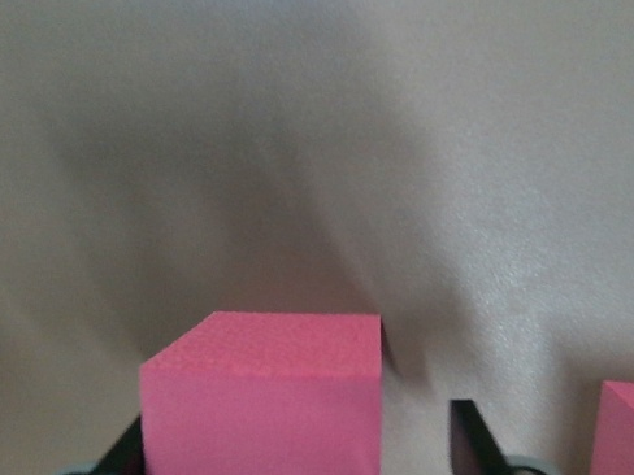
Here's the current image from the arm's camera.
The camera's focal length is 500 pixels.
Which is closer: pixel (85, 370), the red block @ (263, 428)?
red block @ (263, 428)

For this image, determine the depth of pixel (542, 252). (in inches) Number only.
7

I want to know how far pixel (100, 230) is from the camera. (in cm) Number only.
18

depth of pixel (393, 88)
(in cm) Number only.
17

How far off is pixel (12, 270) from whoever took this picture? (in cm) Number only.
19

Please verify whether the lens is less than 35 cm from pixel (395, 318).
Yes.

